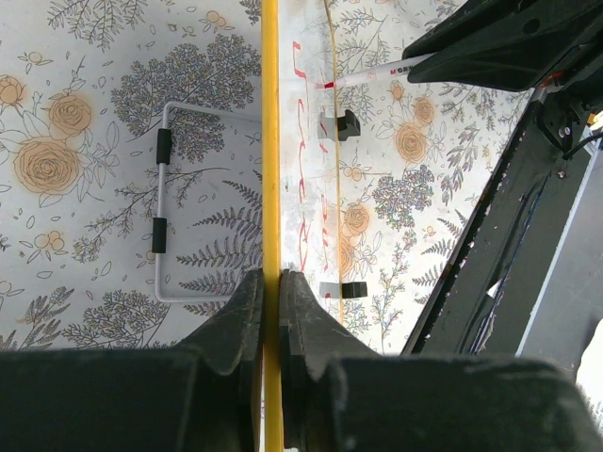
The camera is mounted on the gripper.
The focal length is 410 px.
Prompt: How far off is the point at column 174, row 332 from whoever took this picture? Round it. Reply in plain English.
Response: The point at column 174, row 332 lies at roughly 30 centimeters from the camera.

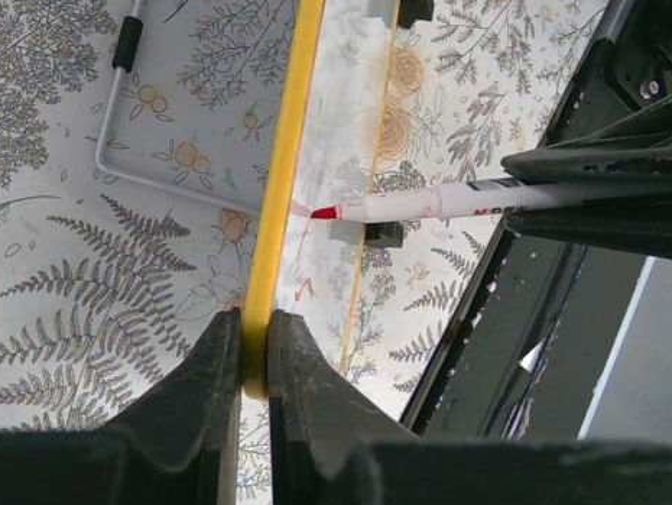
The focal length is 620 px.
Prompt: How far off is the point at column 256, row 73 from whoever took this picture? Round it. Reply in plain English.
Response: The point at column 256, row 73 lies at roughly 35 centimeters from the camera.

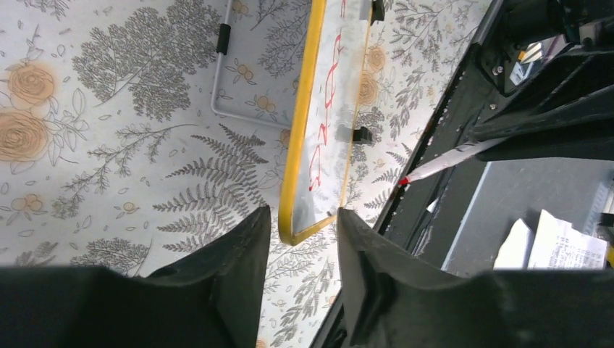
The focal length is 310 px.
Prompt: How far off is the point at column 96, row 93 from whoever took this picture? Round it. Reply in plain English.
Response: The point at column 96, row 93 lies at roughly 25 centimeters from the camera.

